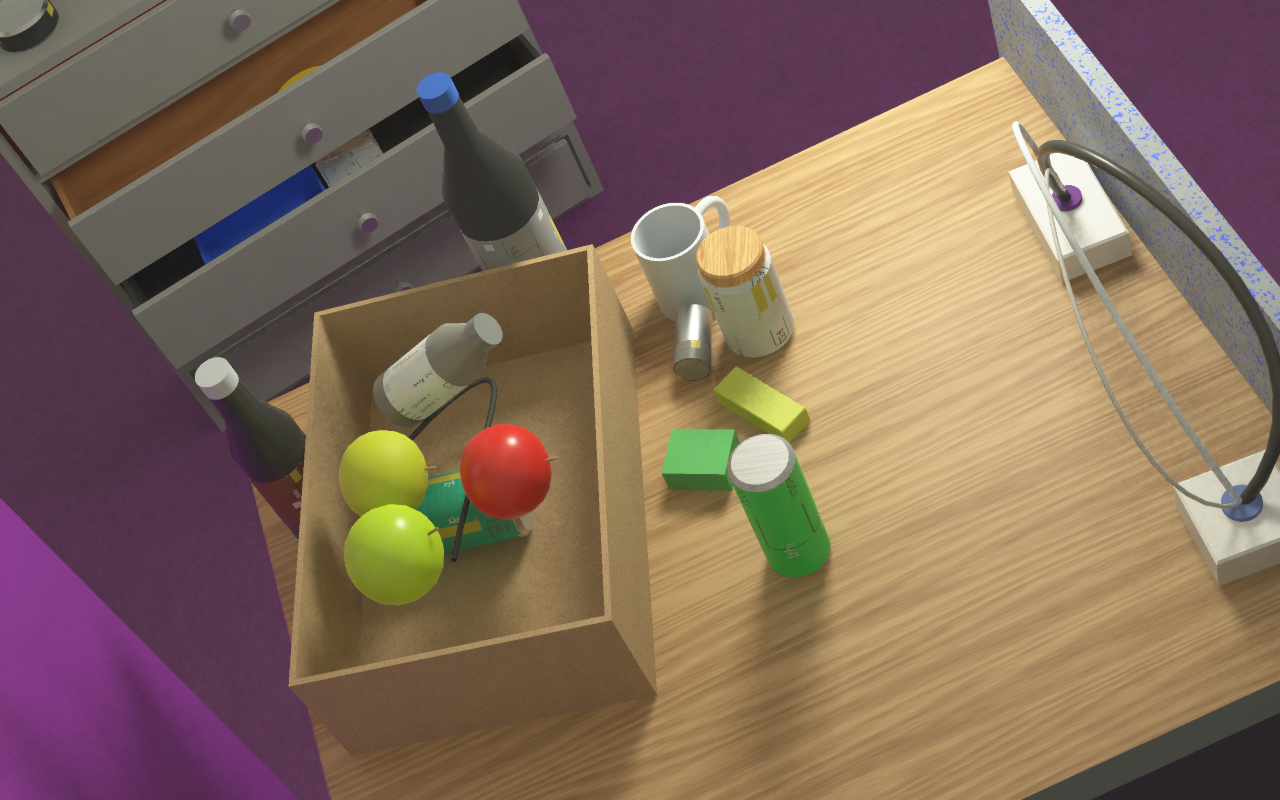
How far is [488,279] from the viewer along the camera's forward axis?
168.8 cm

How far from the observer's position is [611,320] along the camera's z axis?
1673 millimetres

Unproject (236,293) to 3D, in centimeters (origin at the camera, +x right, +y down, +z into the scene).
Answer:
(-54.4, -14.4, 260.5)

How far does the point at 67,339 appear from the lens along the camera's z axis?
3.190 m

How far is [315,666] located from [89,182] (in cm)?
133.5

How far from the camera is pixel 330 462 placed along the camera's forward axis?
5.446 feet

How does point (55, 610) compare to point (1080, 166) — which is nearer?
point (1080, 166)

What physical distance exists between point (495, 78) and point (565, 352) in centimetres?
113.1

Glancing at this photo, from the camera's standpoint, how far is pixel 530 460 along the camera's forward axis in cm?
154.0

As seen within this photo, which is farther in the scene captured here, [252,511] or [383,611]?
[252,511]

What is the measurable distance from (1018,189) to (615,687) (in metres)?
0.563

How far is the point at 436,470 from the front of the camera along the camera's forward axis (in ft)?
5.653

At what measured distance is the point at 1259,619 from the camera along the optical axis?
4.633 feet

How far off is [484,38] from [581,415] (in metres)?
1.031

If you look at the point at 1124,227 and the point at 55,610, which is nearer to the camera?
the point at 1124,227

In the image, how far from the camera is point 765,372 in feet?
5.523

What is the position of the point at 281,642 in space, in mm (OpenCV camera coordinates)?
(-498, 337, 2686)
